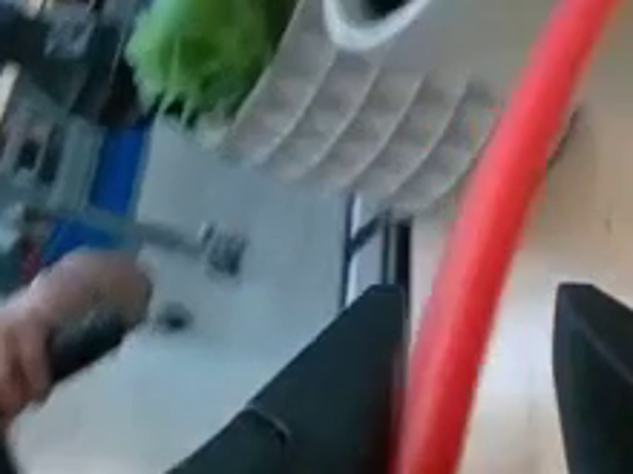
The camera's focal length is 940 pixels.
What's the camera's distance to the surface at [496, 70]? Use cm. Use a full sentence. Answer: The distance between the lens and the surface at [496, 70] is 19.9 cm.
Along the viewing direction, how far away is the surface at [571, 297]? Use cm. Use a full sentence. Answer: In camera coordinates, the surface at [571, 297] has a depth of 10.3 cm.
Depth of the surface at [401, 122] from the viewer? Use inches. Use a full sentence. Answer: In this image, the depth of the surface at [401, 122] is roughly 13.9 in.
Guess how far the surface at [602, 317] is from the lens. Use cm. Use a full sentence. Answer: Looking through the camera, the surface at [602, 317] is about 9.5 cm away.
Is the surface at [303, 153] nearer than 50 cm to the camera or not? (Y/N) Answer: Y
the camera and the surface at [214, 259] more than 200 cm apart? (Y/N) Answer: Y
